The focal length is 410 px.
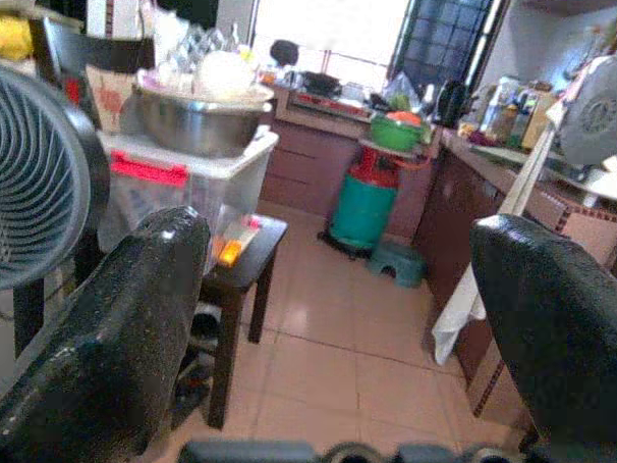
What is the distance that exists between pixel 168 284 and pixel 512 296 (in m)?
0.07

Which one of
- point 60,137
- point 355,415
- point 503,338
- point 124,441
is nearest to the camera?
point 124,441

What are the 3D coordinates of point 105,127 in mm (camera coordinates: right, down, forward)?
(-391, -199, 793)

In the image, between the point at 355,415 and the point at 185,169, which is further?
the point at 355,415

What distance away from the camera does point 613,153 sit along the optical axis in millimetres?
920

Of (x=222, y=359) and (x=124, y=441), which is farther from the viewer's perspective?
(x=222, y=359)

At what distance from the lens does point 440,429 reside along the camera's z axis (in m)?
1.20

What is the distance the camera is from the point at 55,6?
36.13 inches

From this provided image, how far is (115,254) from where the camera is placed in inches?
2.87

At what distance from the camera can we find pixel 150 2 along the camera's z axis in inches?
43.42

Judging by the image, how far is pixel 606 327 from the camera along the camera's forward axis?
0.06 meters

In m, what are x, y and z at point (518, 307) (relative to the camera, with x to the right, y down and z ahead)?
(0.041, 0.015, 0.081)

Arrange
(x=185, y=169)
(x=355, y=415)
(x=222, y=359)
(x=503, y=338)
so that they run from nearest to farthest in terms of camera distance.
(x=503, y=338) < (x=185, y=169) < (x=222, y=359) < (x=355, y=415)

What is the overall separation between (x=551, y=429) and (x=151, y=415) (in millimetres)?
70

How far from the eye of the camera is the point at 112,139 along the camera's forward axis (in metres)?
0.78

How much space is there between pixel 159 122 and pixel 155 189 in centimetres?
12.3

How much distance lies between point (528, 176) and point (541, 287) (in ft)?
4.08

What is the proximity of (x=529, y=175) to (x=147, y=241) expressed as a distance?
127.7cm

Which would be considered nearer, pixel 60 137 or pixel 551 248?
pixel 551 248

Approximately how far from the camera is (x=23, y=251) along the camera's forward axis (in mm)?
464

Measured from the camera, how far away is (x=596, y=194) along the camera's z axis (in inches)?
39.74

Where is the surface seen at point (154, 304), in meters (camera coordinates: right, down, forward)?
(-0.025, 0.012, 0.068)

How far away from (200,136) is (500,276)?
745 millimetres
